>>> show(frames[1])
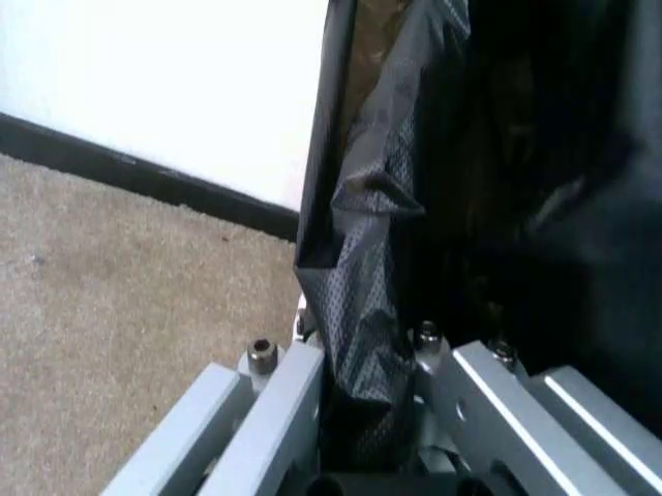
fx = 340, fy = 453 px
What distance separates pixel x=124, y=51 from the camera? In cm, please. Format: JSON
{"value_cm": 40.7}
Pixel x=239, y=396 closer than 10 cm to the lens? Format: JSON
{"value": true}
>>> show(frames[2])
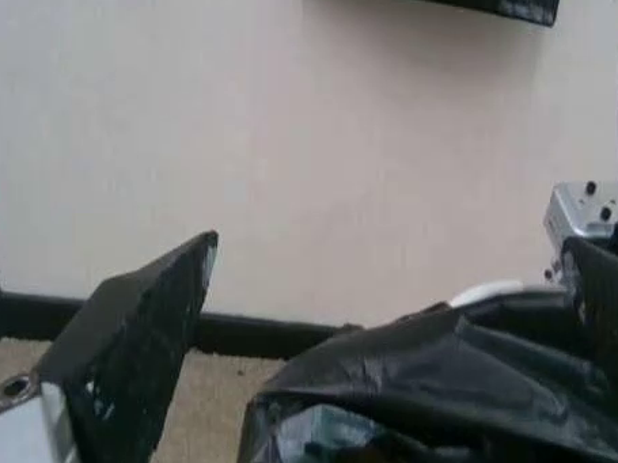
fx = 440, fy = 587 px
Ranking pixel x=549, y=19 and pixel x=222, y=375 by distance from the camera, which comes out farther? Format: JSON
{"value": "pixel x=222, y=375"}
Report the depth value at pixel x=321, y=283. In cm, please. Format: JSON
{"value_cm": 64.4}
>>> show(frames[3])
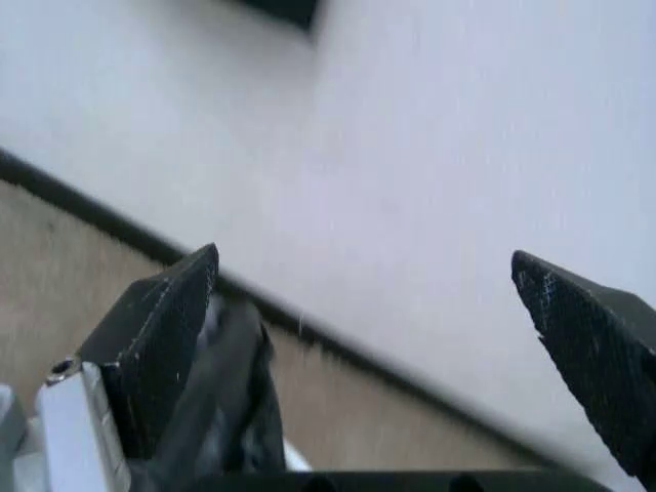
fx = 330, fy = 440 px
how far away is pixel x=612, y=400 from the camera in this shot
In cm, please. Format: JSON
{"value_cm": 8.1}
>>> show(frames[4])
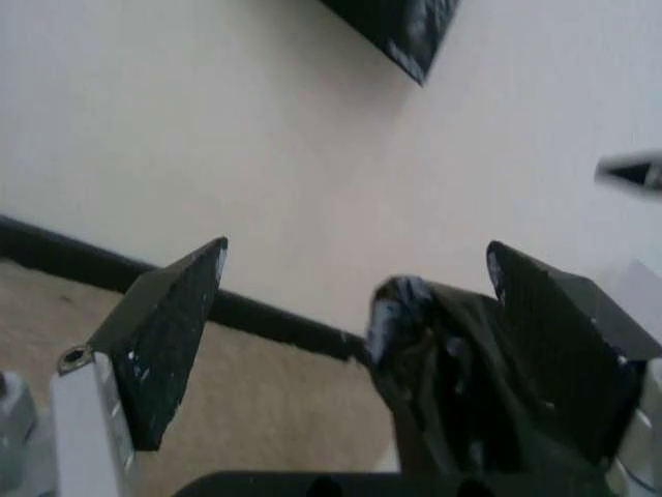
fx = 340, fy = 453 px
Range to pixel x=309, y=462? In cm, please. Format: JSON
{"value_cm": 50.6}
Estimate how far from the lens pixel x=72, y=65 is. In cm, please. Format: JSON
{"value_cm": 37.5}
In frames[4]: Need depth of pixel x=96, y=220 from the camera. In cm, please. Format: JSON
{"value_cm": 45.7}
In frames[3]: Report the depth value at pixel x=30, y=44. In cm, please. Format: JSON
{"value_cm": 42.8}
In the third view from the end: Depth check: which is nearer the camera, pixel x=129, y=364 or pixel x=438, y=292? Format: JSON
{"value": "pixel x=129, y=364"}
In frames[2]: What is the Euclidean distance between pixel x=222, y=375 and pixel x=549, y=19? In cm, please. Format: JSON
{"value_cm": 54.8}
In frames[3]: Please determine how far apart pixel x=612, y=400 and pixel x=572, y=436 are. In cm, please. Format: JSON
{"value_cm": 67.5}
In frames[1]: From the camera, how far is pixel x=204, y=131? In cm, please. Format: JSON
{"value_cm": 47.0}
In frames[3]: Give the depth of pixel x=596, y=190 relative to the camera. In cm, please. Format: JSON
{"value_cm": 35.3}
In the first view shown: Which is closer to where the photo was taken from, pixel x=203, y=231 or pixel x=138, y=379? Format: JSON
{"value": "pixel x=138, y=379"}
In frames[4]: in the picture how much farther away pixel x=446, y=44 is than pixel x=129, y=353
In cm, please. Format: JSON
{"value_cm": 40.1}
